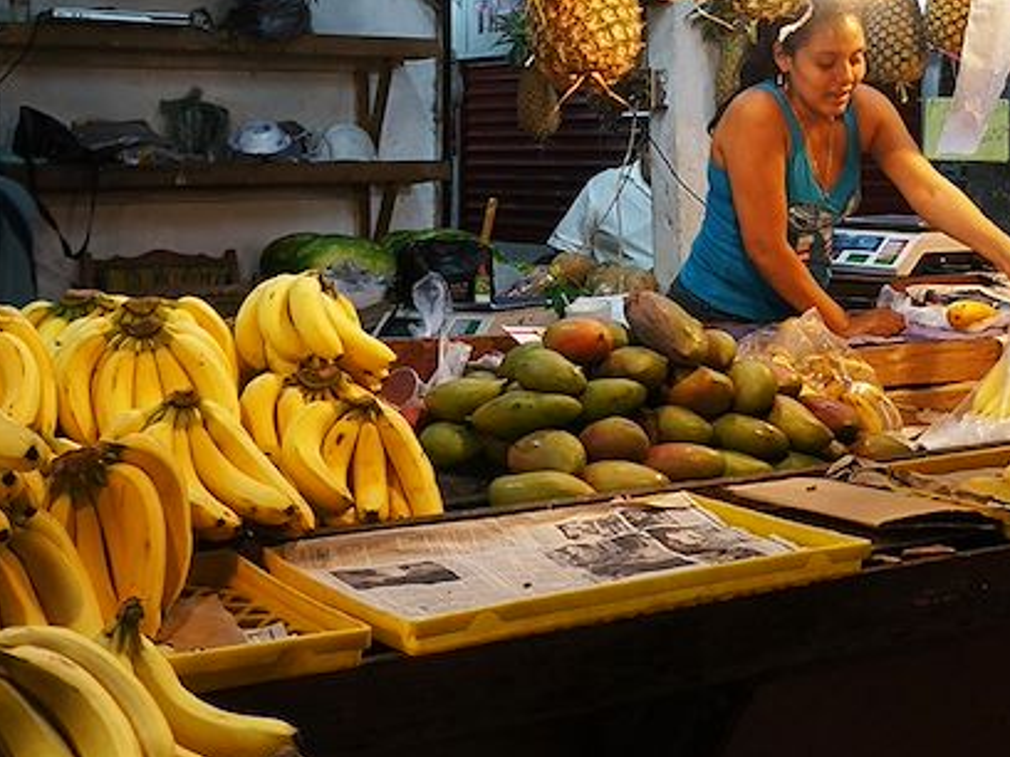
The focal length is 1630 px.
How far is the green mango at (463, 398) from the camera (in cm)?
358.0
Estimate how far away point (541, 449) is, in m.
3.40
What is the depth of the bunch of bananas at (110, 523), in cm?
238.9
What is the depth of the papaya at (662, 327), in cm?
380.3
